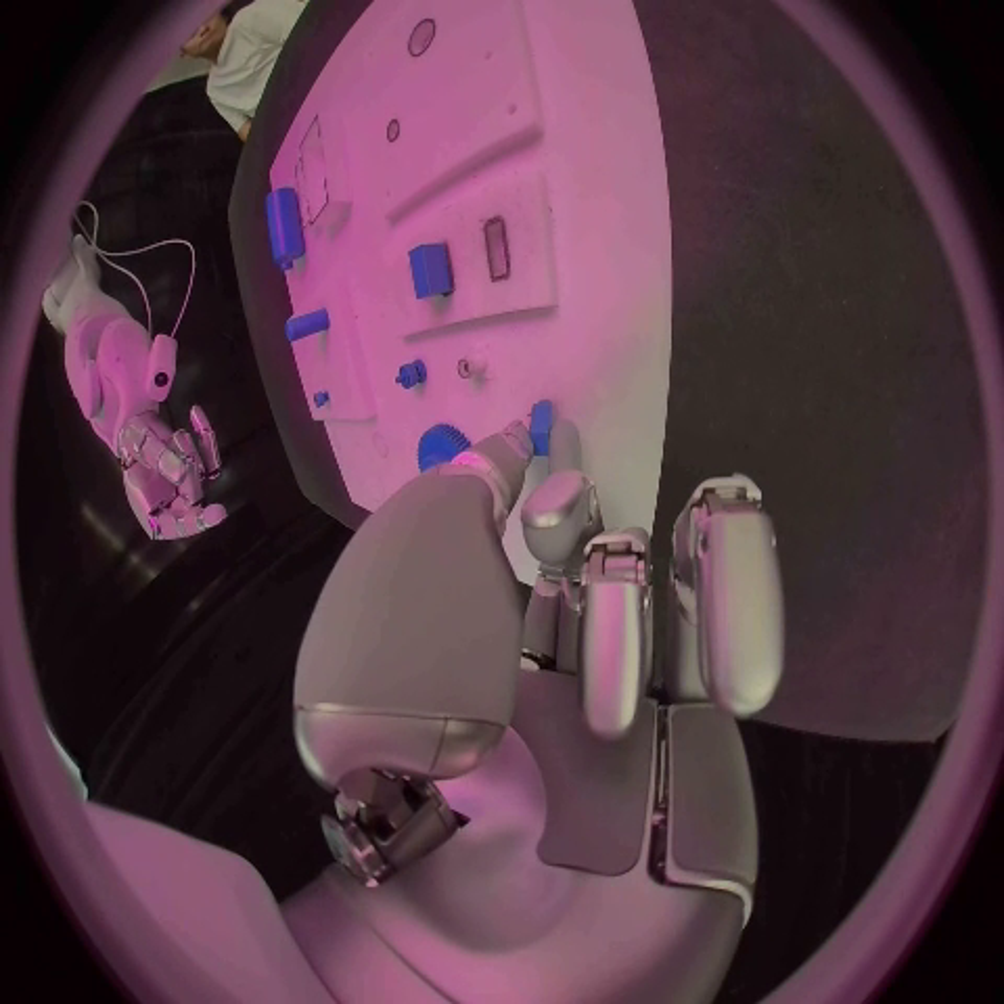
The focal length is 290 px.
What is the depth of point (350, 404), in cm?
23.7
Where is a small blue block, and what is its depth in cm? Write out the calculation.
Location: (429, 262)
Endpoints: (427, 246), (435, 293)
Size in the image = √((435 − 427)² + (293 − 246)²) = 48 px
Actual size ≈ 2.1 cm
Depth = focal length × actual size ÷ size in the image = 290 × 2.1 ÷ 48 = 12.7 cm
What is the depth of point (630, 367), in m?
0.116
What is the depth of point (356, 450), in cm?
29.2
